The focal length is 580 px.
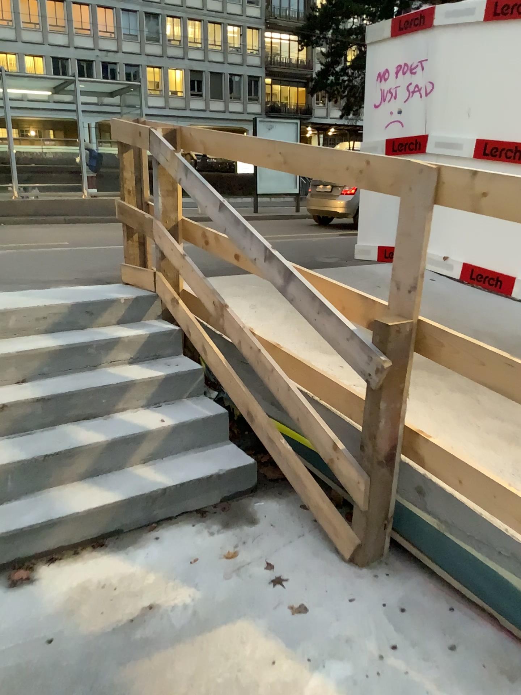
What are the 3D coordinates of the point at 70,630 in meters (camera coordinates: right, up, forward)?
(-0.65, -0.99, 1.97)

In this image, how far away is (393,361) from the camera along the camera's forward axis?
6.57ft

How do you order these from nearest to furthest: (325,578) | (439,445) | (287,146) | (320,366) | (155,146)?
(439,445) < (325,578) < (287,146) < (320,366) < (155,146)

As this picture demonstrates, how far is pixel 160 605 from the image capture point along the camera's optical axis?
6.86 ft

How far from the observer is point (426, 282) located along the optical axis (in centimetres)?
451

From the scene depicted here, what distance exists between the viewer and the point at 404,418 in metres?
2.46

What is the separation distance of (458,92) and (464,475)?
3.68 metres

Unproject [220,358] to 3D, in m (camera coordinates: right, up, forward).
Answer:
(-0.21, -0.10, 3.09)

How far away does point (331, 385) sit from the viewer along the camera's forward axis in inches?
102

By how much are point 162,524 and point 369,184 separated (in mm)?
1686

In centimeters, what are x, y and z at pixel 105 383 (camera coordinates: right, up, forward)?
(-79, -22, 297)

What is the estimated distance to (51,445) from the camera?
2.66 m

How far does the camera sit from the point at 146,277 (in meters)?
3.89

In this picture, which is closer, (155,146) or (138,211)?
(155,146)

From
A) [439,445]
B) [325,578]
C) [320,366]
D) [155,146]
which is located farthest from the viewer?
[155,146]

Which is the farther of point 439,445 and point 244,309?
point 244,309

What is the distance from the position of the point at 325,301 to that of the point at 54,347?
5.25ft

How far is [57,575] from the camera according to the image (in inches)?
88.3

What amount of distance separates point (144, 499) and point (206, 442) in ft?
1.74

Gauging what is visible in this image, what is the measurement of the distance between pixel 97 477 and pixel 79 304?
125 centimetres

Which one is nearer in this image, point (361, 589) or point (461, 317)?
point (361, 589)

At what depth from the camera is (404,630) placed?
195 centimetres

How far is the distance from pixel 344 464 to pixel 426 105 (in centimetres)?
386
